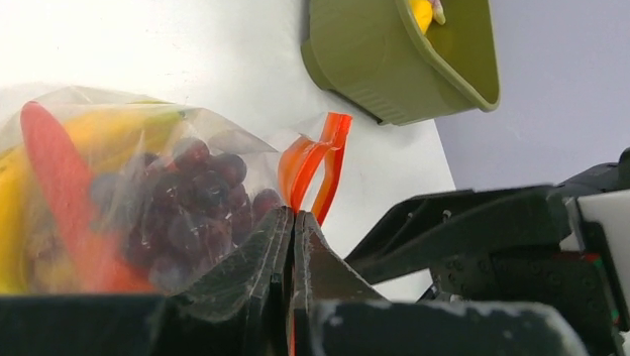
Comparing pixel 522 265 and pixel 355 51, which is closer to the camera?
pixel 522 265

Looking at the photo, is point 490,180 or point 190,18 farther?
point 490,180

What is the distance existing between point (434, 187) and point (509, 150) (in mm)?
174

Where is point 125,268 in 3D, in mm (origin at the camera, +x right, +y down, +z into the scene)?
(-94, 45, 215)

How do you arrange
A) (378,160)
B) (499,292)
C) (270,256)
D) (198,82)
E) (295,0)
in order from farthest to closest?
(378,160)
(295,0)
(198,82)
(499,292)
(270,256)

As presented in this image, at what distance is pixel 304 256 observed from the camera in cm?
10.2

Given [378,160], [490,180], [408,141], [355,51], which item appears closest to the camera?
[355,51]

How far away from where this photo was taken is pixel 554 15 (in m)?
0.729

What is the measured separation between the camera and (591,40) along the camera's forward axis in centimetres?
71.1

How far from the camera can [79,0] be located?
362 millimetres

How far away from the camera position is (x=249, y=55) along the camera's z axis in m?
0.504

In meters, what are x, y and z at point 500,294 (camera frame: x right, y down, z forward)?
(0.093, 0.059, 0.223)

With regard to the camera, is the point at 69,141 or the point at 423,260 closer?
the point at 423,260

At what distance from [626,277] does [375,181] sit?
18.49 inches

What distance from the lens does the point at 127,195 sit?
22.7cm

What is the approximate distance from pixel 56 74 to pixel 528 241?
0.348 m

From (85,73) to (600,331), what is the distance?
38.4 centimetres

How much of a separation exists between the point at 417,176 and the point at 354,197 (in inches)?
7.64

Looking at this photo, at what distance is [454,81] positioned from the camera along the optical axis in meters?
0.510

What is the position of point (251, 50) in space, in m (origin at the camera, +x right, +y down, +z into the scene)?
(-0.074, -0.149, 0.508)

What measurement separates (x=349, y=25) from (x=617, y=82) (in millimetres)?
493

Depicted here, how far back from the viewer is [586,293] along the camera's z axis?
0.187 metres

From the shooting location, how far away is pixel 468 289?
238 millimetres
